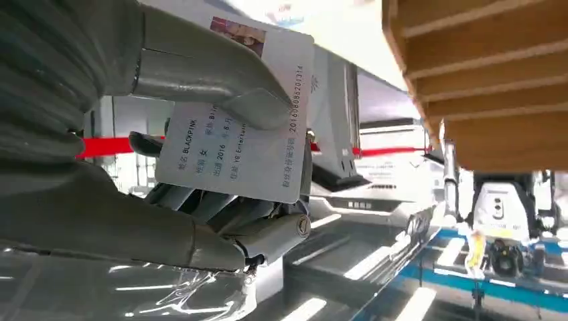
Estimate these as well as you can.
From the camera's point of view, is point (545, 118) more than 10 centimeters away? yes
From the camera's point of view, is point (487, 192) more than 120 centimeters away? yes
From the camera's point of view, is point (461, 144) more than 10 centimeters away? yes
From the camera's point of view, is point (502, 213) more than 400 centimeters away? no
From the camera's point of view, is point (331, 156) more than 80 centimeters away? yes
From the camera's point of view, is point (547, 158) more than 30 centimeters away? no
